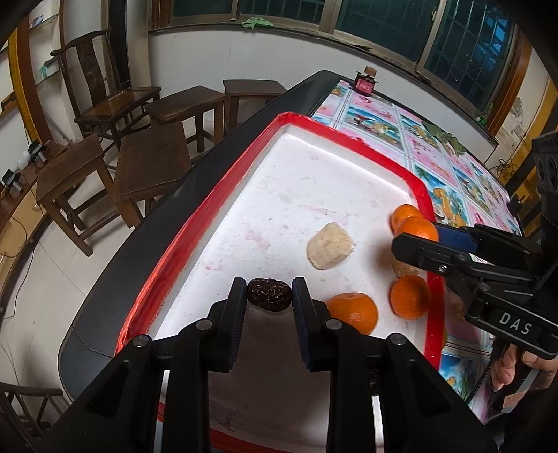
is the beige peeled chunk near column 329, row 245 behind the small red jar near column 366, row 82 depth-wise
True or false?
false
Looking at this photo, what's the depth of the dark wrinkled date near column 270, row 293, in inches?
4.5in
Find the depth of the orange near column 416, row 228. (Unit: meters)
0.119m
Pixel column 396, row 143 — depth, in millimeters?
333mm
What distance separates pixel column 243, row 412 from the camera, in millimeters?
95mm
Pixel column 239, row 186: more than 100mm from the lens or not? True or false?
true
